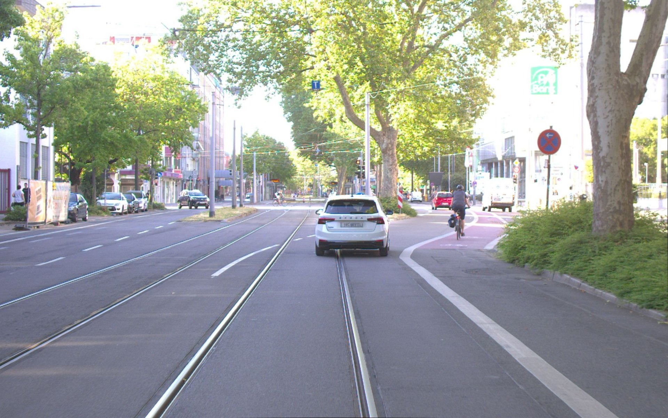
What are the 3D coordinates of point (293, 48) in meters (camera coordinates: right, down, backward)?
(-2.19, -8.99, -69.04)

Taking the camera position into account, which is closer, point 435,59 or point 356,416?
point 356,416

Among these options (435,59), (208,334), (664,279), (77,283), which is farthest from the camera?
(435,59)

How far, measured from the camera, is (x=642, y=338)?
12.6m

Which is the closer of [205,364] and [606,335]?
[205,364]

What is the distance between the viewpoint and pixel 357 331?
12942mm

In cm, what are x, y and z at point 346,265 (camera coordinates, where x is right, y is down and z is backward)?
(29, 121, -2389)

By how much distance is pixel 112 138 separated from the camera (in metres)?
73.0

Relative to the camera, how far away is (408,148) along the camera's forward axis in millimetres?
78590

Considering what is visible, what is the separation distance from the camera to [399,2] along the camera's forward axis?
222ft

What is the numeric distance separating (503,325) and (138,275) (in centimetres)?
885

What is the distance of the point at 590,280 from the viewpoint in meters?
19.3

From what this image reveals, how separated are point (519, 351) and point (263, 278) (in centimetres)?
954

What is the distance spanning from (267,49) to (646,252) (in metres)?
50.8

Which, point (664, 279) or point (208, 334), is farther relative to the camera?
point (664, 279)

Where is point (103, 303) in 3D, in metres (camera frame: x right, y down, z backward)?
(-2.99, 1.29, -15.63)

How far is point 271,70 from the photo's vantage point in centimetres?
6971

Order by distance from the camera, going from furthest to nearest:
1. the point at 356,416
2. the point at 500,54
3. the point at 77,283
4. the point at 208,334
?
1. the point at 500,54
2. the point at 77,283
3. the point at 208,334
4. the point at 356,416

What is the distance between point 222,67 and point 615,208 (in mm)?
48781

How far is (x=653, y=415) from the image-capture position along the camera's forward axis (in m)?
8.14

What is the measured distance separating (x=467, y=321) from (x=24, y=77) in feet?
151

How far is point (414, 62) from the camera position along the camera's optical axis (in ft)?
230

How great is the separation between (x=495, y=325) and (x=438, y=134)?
6647cm
